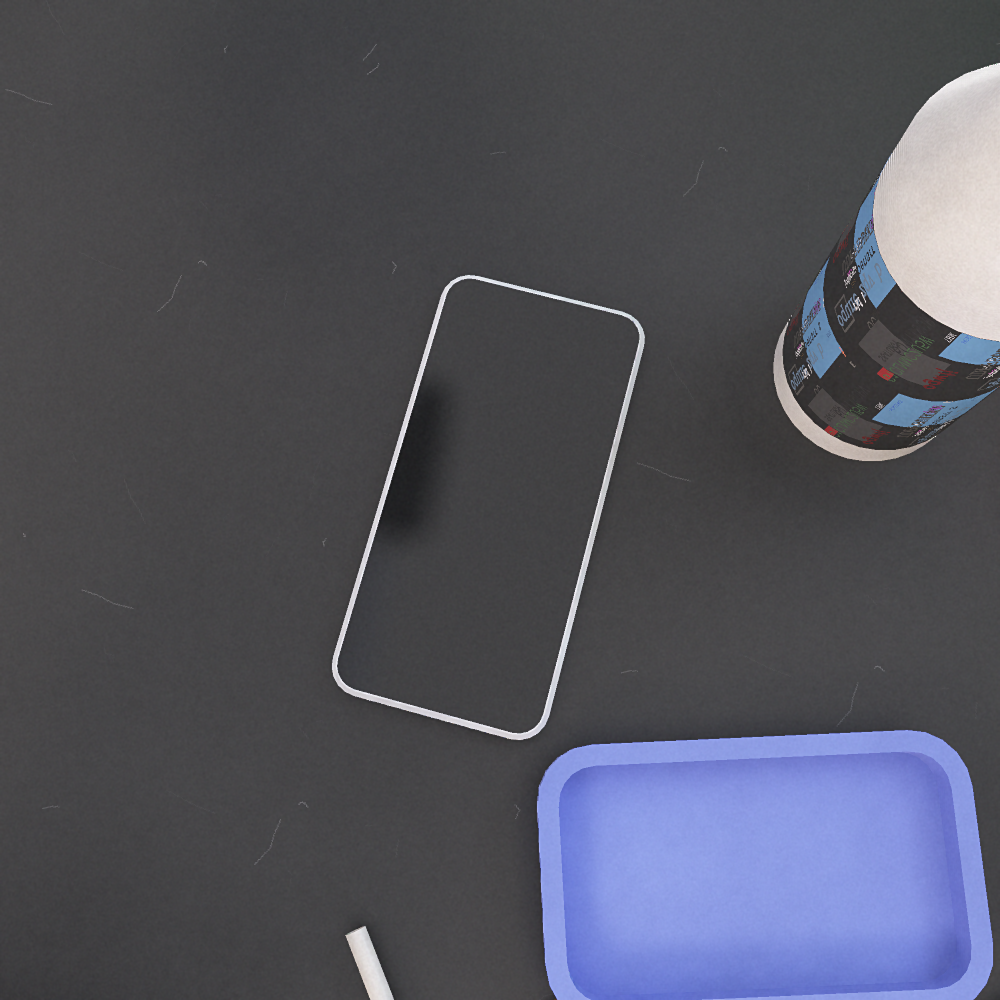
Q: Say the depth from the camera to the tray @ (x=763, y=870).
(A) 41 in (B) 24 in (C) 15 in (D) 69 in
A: (C) 15 in
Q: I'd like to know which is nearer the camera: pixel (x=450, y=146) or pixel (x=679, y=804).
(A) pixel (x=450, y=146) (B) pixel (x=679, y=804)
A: (B) pixel (x=679, y=804)
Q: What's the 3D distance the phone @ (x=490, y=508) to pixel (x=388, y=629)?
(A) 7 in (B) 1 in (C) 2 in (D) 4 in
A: (C) 2 in
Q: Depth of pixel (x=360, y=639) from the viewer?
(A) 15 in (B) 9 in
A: (A) 15 in
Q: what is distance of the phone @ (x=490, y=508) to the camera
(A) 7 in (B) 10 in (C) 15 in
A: (C) 15 in
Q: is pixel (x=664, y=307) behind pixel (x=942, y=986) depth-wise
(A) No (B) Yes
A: (B) Yes
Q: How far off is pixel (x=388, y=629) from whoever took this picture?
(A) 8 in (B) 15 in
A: (B) 15 in
